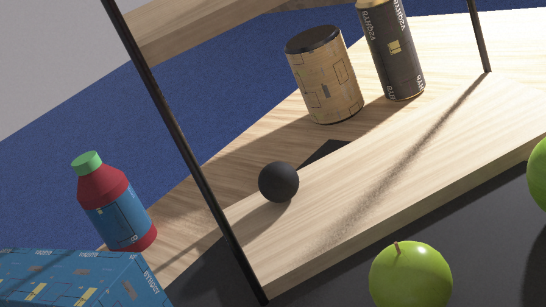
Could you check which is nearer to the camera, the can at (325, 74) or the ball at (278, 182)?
ball
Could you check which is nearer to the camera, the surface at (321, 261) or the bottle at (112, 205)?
surface at (321, 261)
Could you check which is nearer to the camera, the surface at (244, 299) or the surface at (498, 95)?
surface at (244, 299)
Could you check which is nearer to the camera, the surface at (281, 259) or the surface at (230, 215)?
surface at (281, 259)
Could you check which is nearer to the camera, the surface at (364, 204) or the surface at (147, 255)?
surface at (364, 204)
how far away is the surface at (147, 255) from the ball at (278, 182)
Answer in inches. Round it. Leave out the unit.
7
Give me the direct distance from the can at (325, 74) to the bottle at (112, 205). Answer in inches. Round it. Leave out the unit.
12
